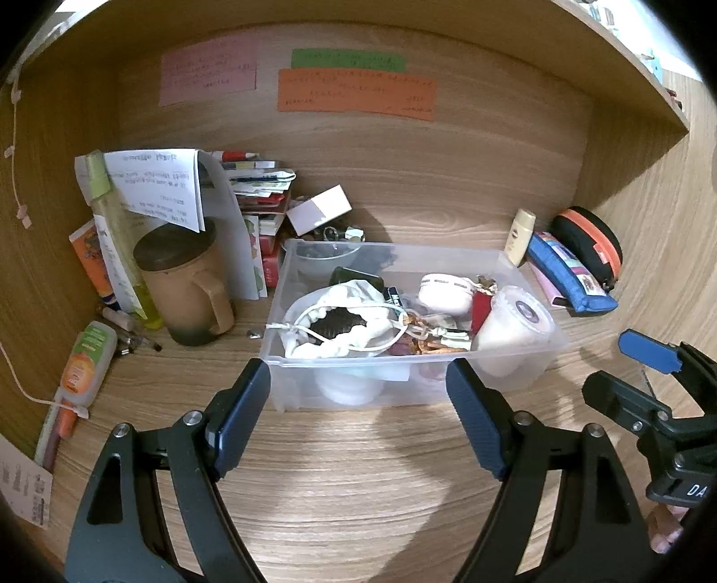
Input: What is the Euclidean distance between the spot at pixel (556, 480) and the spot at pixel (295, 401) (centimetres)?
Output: 24.6 centimetres
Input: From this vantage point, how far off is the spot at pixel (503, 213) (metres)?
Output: Approximately 0.410 metres.
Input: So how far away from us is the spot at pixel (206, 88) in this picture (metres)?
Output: Maybe 0.247 metres.
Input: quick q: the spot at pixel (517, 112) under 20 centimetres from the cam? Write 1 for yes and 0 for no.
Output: 0
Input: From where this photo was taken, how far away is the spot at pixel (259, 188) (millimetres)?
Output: Around 248 millimetres.
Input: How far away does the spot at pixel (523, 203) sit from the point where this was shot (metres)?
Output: 0.399 metres from the camera.
